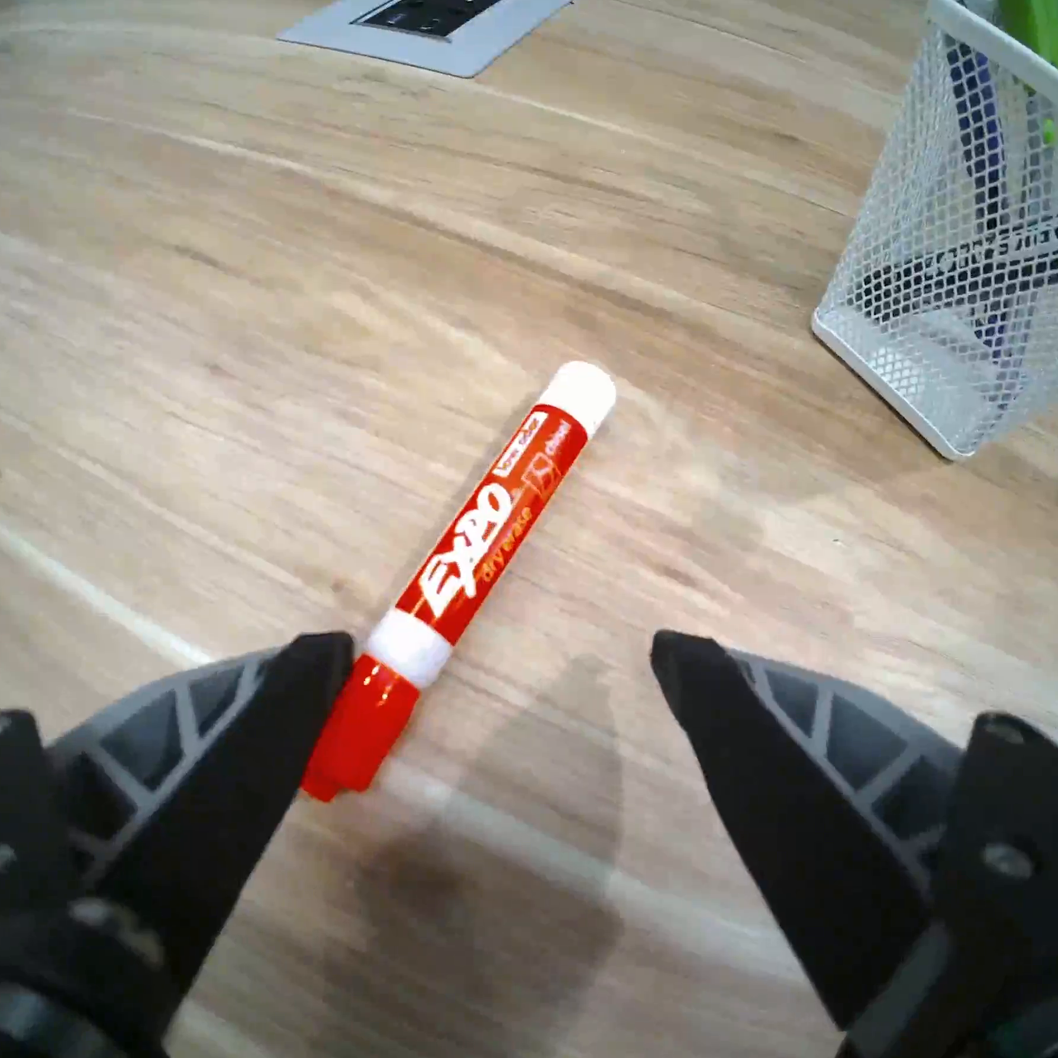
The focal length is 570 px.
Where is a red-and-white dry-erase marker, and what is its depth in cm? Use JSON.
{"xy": [409, 648], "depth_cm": 12.0}
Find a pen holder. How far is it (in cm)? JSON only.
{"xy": [1029, 236], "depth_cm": 11.3}
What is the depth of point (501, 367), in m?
0.175
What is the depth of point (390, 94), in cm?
24.8
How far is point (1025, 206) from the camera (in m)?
0.110
